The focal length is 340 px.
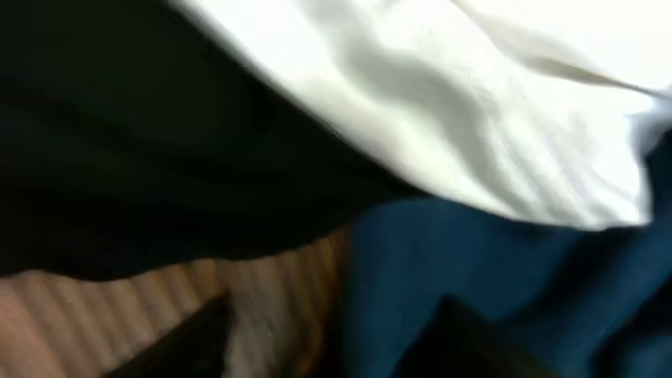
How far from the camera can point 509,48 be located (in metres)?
0.074

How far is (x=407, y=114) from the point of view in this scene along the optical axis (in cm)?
7.4

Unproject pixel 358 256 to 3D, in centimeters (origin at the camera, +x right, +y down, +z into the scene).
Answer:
(0.6, 2.0, 10.2)

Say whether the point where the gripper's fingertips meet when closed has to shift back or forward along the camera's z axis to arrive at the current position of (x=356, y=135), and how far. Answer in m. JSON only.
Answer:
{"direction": "back", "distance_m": 0.022}

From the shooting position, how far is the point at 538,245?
0.391ft

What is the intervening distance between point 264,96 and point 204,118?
0.046 feet

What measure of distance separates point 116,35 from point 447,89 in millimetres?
67

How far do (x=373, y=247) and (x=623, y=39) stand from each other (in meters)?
0.078

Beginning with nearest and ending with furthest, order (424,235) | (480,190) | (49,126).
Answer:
(49,126), (480,190), (424,235)

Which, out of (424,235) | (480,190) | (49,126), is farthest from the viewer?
(424,235)

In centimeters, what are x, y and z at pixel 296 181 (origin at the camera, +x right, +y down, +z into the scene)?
(-1.0, -0.2, 8.5)

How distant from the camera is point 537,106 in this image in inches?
2.99

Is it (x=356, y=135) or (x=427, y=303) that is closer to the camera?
(x=356, y=135)

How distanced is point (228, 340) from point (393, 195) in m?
0.064

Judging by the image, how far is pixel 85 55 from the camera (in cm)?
6.5

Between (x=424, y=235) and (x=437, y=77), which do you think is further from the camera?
(x=424, y=235)

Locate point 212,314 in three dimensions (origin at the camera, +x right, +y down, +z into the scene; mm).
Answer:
(-29, 29, 80)

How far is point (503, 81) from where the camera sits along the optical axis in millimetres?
72

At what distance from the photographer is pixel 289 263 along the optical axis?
0.101m

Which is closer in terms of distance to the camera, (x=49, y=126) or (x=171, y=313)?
(x=49, y=126)

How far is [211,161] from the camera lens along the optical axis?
7.7 cm

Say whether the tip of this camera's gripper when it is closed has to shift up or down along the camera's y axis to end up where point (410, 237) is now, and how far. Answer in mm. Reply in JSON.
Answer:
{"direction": "up", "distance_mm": 19}

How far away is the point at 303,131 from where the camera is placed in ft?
0.271

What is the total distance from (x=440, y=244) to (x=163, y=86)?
0.282 ft

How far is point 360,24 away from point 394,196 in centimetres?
4.4

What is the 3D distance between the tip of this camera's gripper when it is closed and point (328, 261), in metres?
0.015

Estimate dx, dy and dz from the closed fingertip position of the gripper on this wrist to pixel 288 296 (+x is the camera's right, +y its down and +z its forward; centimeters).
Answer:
(-1.4, -0.1, 0.9)
